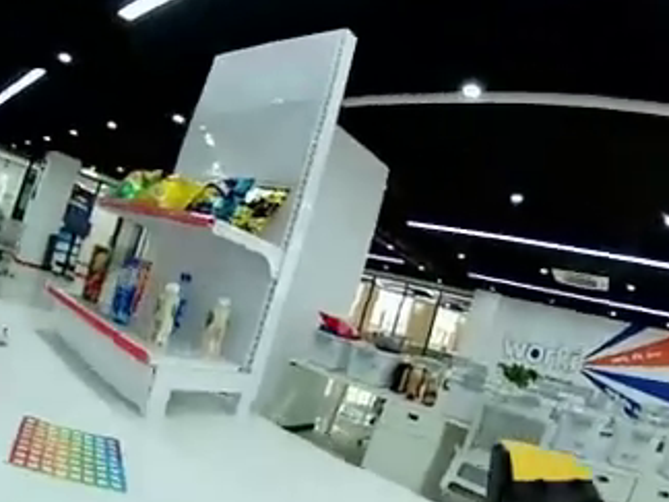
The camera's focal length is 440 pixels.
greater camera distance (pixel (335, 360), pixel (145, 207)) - pixel (335, 360)
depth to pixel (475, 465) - 2.08 metres
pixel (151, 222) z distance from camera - 1.31 metres
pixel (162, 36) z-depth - 3.09 metres
